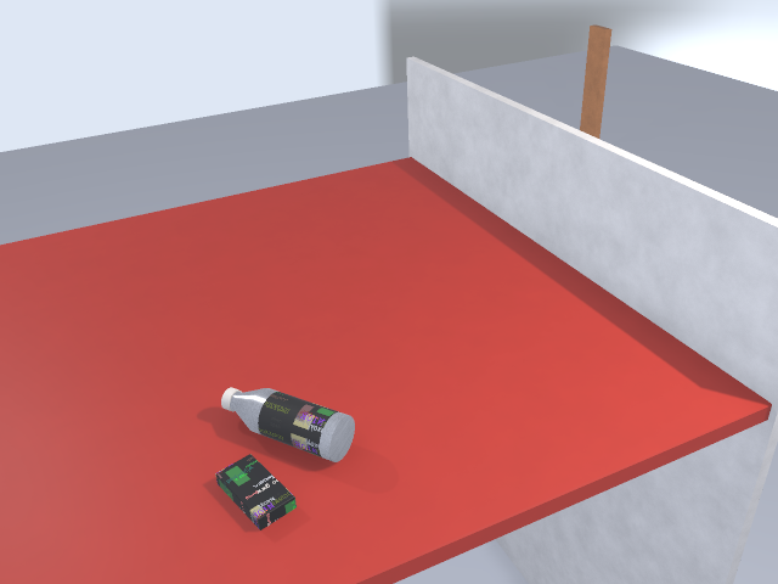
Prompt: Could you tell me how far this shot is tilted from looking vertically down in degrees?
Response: 59 degrees.

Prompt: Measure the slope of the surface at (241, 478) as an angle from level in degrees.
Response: 0 degrees.

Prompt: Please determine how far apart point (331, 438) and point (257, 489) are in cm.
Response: 10.5 cm.

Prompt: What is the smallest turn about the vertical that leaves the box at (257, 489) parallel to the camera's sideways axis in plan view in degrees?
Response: 49 degrees.

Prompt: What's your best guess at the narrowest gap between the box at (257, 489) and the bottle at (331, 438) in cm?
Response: 3.5 cm.

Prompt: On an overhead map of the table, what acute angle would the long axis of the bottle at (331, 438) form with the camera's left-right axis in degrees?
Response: 29 degrees.

